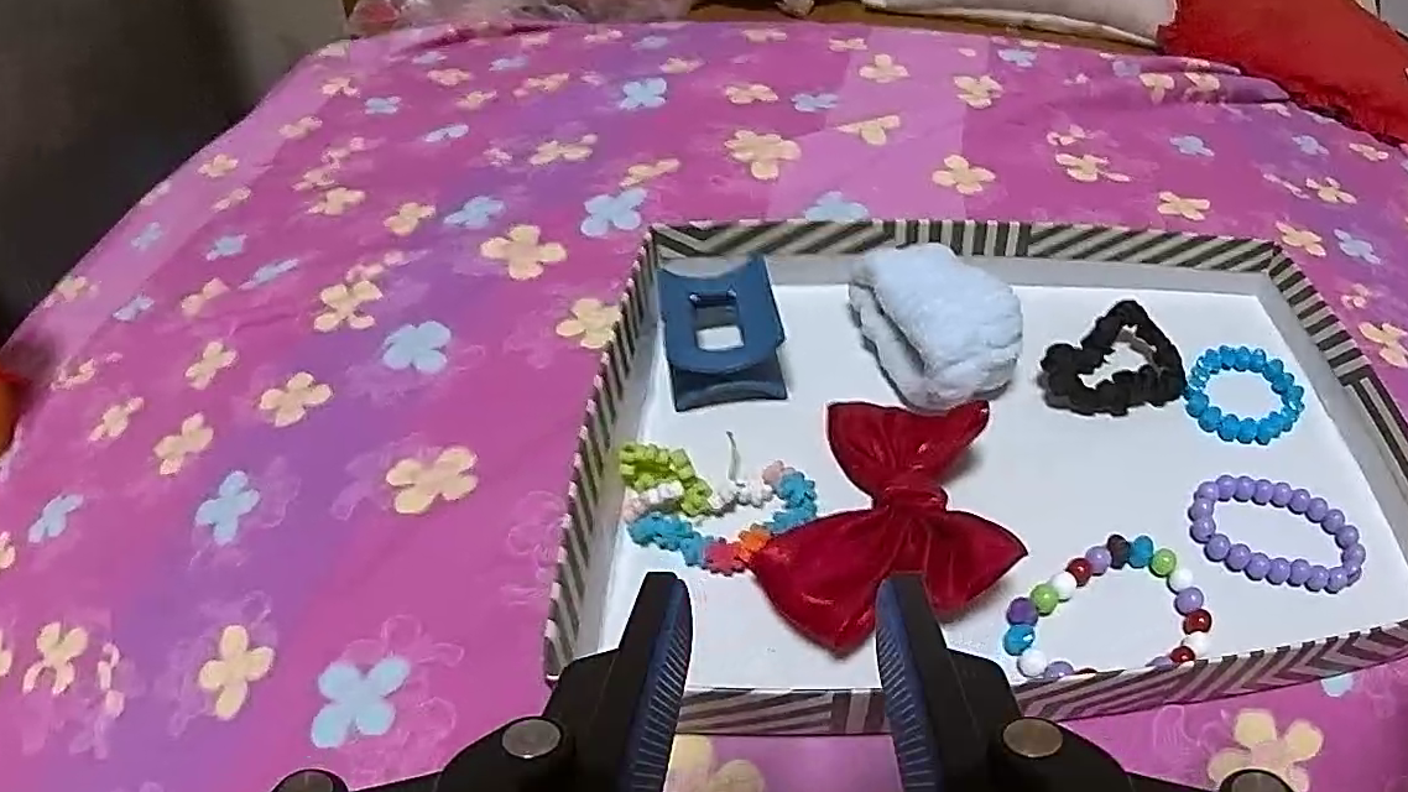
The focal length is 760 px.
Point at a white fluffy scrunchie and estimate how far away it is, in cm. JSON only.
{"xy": [939, 323], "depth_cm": 28.3}
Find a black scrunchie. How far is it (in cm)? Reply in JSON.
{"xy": [1111, 359], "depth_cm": 32.6}
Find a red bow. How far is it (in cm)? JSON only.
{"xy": [890, 541], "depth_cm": 23.6}
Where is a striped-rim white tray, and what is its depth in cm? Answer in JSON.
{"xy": [1116, 693], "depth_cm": 19.0}
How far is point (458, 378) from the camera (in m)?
0.332
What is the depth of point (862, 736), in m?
0.211
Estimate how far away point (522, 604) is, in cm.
24.6
